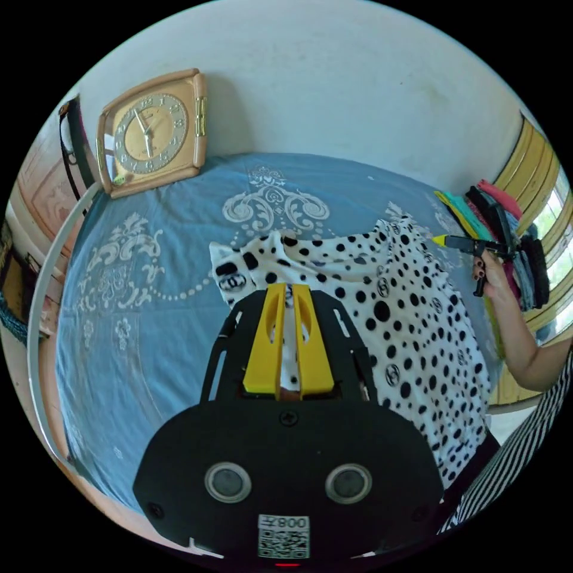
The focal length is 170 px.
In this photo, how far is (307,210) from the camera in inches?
14.96

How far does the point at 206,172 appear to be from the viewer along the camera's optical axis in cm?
41.0

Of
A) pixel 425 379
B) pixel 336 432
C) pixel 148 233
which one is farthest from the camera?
pixel 148 233

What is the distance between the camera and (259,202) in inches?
14.63

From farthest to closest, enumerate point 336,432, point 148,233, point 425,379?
point 148,233 → point 425,379 → point 336,432

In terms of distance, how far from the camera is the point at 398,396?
0.223m

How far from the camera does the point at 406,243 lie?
15.24 inches

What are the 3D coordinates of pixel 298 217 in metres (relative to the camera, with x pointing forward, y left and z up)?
(0.366, -0.021, 0.171)

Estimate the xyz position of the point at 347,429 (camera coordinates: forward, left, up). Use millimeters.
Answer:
(42, -19, -46)

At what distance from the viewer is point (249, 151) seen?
0.495m

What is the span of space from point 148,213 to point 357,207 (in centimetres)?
57.7

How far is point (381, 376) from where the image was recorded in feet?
0.774

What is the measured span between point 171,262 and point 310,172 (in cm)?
49.1

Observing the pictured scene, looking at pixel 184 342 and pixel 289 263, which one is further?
pixel 289 263

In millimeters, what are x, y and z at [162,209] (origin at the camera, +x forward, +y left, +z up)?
(328, 330, 211)

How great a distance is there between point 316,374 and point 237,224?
344 millimetres

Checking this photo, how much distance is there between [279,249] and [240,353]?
0.240m

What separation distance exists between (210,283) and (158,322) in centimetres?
11.5

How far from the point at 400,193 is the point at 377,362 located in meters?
0.680

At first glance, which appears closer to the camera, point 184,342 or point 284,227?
point 184,342

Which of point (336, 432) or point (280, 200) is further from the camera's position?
point (280, 200)

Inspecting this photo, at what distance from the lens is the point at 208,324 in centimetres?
23.9

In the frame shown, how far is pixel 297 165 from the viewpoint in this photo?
1.570ft
